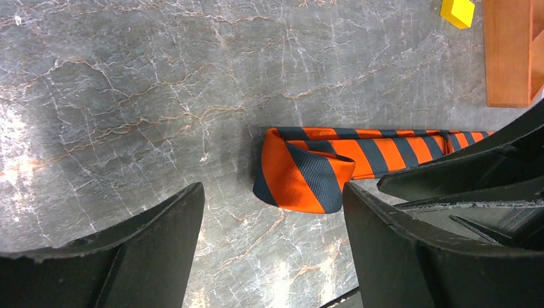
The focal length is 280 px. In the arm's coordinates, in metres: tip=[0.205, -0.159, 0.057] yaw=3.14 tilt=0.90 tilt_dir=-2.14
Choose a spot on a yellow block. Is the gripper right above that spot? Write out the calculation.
Yellow block: pixel (458, 12)
Where the gripper would land: (232, 172)
Offset right in the picture ≈ 0.268 m
Offset up in the picture ≈ 0.147 m
Picture right, in the arm's axes = (cos(yaw), sin(yaw)) = (cos(3.14), sin(3.14)) = (-1.000, 0.002)
Picture up, in the arm's axes = (-sin(yaw), cos(yaw)) = (-0.002, -1.000)
Move = offset right × picture right + offset up × picture up = 0.268 × (-1.000, 0.002) + 0.147 × (-0.002, -1.000) = (-0.268, -0.146) m
Goal = tip + move = (0.205, -0.159) + (-0.268, -0.146) = (-0.063, -0.305) m
Length of the move = √((-0.268)² + (-0.146)²) = 0.305 m
Lined up (within 0.02 m)? 0.305 ≥ 0.02, so no
